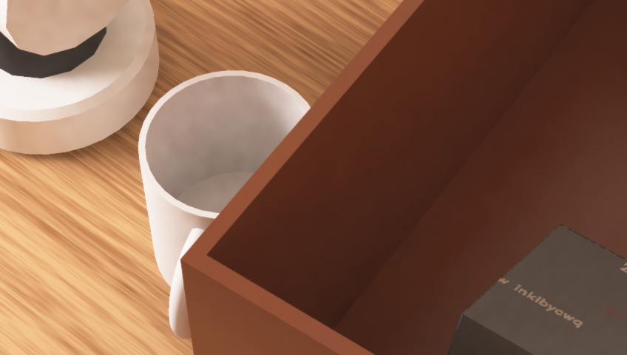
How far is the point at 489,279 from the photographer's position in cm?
89.7

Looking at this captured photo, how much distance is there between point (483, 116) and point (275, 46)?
123 millimetres

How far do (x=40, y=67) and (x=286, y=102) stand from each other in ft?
0.43

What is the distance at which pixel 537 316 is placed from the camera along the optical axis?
2.555ft

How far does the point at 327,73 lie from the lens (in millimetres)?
971

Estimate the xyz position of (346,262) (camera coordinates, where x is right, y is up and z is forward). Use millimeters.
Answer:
(15, -38, 853)

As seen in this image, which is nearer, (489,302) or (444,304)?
(489,302)

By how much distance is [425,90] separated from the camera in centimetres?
83.2

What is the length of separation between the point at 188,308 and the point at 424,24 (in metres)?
0.16

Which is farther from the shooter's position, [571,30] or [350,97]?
[571,30]

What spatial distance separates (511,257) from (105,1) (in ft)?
0.73

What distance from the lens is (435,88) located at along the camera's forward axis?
0.84 meters

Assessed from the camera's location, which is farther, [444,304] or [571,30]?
[571,30]

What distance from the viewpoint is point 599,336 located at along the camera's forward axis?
777mm

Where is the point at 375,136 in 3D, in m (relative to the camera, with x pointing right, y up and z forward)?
(0.026, 0.017, 0.805)

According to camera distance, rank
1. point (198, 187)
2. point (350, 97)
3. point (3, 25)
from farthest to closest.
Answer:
point (198, 187)
point (3, 25)
point (350, 97)

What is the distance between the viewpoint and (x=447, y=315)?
0.89m

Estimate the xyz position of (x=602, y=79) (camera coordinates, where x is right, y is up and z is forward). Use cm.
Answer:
(14.4, 4.9, 96.2)

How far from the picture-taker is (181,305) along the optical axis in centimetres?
82.7

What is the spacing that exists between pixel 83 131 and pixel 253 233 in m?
0.22

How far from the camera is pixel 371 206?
84.5cm

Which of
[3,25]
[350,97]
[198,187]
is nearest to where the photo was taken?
[350,97]

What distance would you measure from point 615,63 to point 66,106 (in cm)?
27.5
